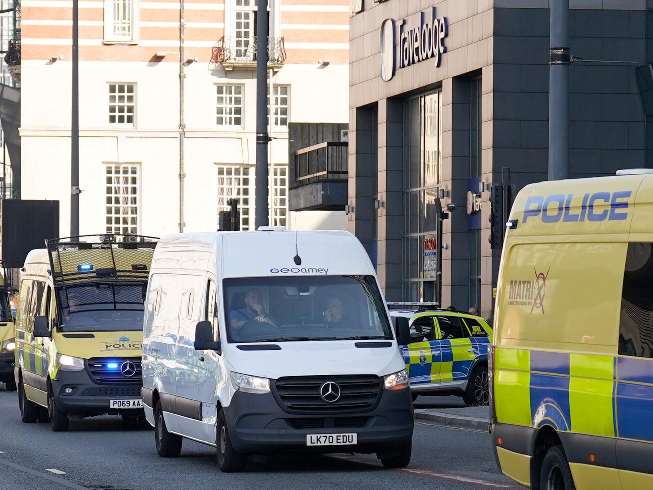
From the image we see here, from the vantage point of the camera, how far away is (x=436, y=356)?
37409 mm

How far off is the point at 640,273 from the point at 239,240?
31.8ft

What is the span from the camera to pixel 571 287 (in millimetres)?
16301

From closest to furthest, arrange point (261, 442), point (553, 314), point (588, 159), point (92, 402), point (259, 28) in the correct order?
point (553, 314), point (261, 442), point (92, 402), point (259, 28), point (588, 159)

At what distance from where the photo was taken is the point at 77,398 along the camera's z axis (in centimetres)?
3168

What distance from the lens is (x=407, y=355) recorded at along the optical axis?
122 ft

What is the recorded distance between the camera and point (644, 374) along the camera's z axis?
15091mm

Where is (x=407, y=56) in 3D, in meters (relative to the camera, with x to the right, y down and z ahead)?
(2.09, -4.84, 61.02)

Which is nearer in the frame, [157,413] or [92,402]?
[157,413]

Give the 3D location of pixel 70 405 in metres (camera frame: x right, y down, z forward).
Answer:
(-3.43, 2.15, 31.71)

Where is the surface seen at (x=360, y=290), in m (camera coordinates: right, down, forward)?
(0.35, 0.47, 24.37)

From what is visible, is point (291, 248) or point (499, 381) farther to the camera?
point (291, 248)

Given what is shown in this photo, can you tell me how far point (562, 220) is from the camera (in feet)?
54.8

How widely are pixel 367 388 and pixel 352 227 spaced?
43087 mm

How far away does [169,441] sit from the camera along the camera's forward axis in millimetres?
26354

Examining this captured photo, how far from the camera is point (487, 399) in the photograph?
39.7 meters

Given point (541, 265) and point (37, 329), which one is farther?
point (37, 329)

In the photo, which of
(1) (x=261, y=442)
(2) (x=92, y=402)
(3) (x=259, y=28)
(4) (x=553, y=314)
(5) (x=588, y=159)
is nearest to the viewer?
(4) (x=553, y=314)

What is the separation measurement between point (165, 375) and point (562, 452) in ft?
34.4

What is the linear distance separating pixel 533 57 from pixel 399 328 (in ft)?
61.8

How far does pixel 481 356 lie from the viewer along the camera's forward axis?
37834 millimetres

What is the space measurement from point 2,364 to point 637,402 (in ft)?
115

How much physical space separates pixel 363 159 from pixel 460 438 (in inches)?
1417
